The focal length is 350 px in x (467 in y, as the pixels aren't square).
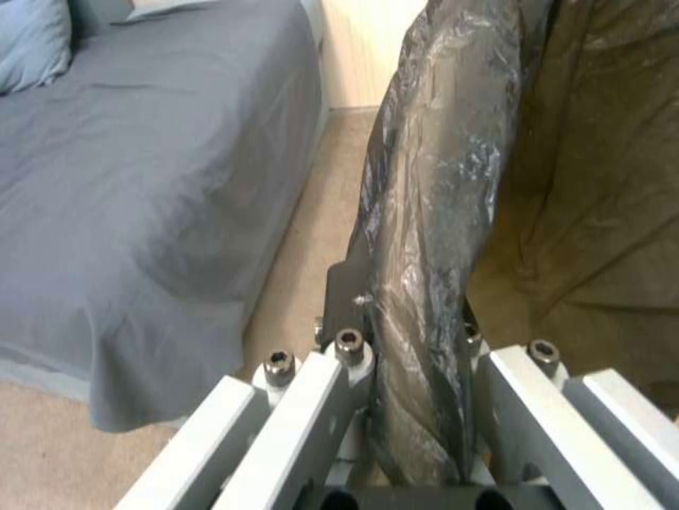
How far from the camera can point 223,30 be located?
71.7 centimetres

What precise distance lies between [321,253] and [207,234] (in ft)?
1.000

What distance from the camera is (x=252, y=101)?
571 millimetres

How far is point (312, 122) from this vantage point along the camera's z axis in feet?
2.619

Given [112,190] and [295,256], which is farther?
[295,256]

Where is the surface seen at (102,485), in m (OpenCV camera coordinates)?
(-0.380, 0.265, 0.559)

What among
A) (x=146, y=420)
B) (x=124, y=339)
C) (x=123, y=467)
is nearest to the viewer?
(x=124, y=339)

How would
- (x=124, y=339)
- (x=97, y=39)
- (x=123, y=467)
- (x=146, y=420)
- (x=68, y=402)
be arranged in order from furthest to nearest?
(x=97, y=39) > (x=68, y=402) > (x=123, y=467) > (x=146, y=420) > (x=124, y=339)

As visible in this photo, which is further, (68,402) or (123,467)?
(68,402)

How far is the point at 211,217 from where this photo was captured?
18.79 inches

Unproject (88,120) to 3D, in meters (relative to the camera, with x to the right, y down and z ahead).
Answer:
(-0.438, -0.186, 0.604)

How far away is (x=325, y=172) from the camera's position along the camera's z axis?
89.5 cm

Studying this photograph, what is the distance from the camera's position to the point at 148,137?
0.521 metres

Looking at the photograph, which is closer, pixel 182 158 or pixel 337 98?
pixel 182 158

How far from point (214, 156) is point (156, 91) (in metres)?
0.229

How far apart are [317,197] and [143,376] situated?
524 mm

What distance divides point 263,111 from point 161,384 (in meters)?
0.358

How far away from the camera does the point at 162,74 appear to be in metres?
0.653

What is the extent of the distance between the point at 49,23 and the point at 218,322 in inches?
29.30

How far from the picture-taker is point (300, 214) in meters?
0.826

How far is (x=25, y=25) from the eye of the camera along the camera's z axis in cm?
75.7

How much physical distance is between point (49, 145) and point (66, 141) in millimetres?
34

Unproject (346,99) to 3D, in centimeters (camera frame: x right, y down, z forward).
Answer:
(1.5, -35.2, 100.7)
